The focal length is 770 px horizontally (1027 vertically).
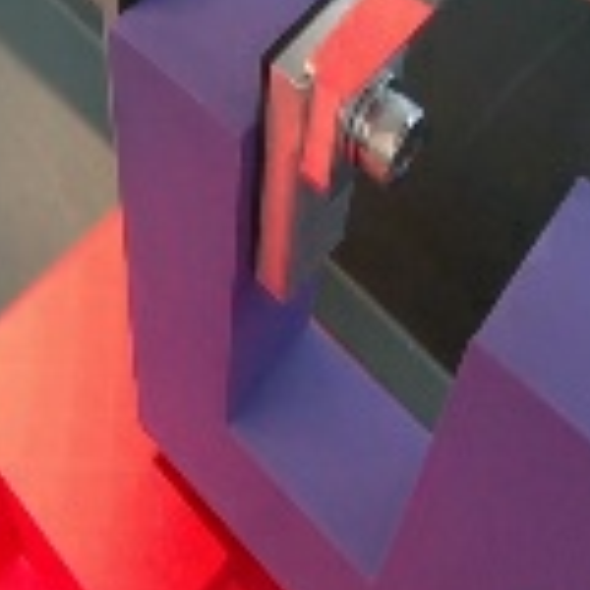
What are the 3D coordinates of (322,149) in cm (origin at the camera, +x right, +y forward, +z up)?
(0.4, 11.9, 1.6)

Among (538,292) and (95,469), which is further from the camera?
(95,469)

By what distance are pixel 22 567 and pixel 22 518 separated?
0.100 ft

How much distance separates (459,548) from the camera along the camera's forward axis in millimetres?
135

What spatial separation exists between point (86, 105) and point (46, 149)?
2.8 cm

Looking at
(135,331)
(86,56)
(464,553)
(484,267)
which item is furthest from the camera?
(86,56)

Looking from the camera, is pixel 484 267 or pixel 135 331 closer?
pixel 135 331

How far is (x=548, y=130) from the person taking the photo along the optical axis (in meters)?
0.27

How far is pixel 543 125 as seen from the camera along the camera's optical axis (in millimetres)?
270

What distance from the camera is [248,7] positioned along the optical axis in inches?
5.34

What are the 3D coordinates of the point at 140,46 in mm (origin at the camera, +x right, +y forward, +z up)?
(-27, 131, 32)

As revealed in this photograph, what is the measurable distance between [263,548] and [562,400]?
10.6cm

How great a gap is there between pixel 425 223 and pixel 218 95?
0.618 ft

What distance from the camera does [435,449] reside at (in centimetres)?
12.7

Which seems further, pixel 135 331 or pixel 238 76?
pixel 135 331

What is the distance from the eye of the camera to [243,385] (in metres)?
0.18

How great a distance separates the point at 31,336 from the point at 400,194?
0.15m

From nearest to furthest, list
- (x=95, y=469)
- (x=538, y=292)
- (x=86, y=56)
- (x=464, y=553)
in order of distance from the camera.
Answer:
(x=538, y=292)
(x=464, y=553)
(x=95, y=469)
(x=86, y=56)

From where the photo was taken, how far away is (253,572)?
0.22m

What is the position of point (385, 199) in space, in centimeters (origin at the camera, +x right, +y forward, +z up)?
(3.5, 31.1, 2.8)

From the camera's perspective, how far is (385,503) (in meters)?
0.17

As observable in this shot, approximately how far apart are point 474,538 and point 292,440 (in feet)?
0.18

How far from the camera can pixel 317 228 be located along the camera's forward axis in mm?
143
